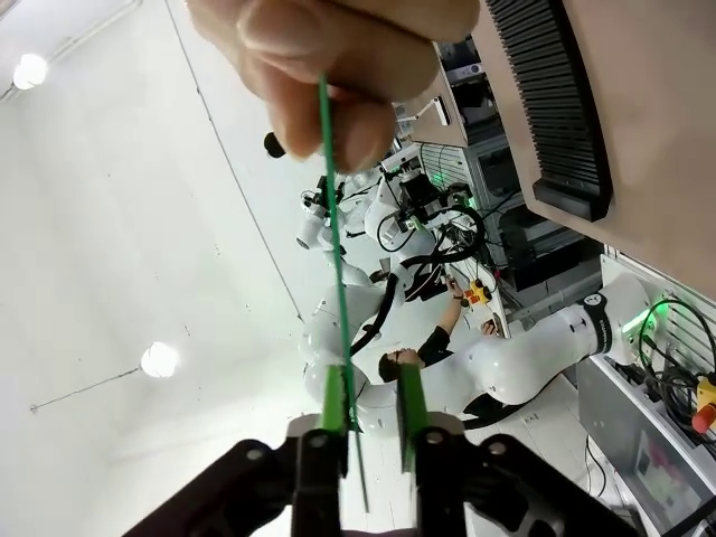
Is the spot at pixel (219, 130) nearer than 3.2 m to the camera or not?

No

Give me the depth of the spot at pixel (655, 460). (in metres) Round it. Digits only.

0.7

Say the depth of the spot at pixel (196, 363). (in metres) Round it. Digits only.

5.7

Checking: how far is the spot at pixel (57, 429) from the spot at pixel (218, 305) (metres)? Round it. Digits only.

2.9

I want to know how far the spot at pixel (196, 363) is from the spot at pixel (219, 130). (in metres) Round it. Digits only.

3.4

